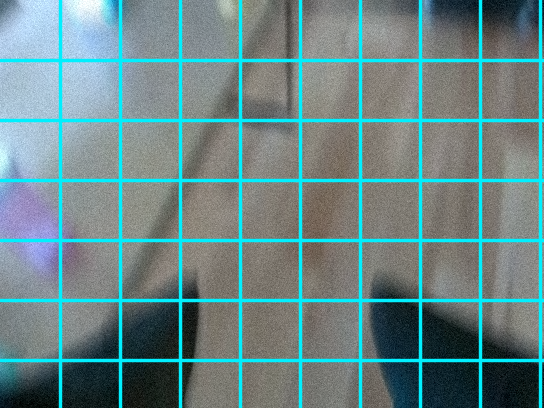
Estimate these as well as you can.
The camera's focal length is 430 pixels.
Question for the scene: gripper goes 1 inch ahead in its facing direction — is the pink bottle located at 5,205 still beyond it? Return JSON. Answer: {"result": true}
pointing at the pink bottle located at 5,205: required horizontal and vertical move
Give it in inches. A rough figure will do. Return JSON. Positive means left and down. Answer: {"left_in": 4, "down_in": 0}
